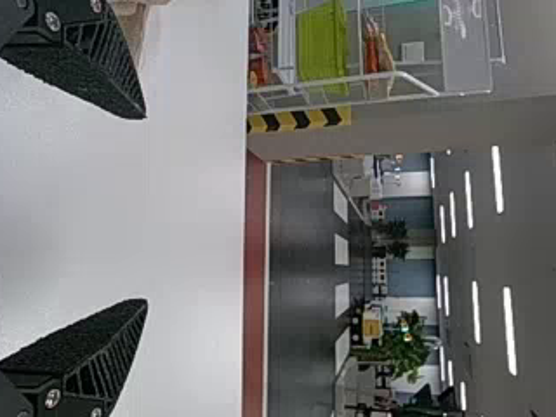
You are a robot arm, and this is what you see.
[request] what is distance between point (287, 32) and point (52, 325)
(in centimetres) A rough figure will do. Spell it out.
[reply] Two hundred eleven centimetres.
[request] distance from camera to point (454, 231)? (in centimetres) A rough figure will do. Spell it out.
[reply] Eight hundred fourteen centimetres.
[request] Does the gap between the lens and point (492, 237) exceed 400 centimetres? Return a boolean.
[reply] True
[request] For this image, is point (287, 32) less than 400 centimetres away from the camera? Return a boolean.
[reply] True
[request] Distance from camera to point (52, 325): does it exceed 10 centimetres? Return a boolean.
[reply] True
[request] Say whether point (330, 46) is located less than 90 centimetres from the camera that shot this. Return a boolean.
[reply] False
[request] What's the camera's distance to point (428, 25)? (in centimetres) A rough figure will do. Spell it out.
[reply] Two hundred fourteen centimetres.
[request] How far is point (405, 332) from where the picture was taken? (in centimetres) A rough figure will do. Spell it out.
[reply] Eight hundred twenty-nine centimetres.
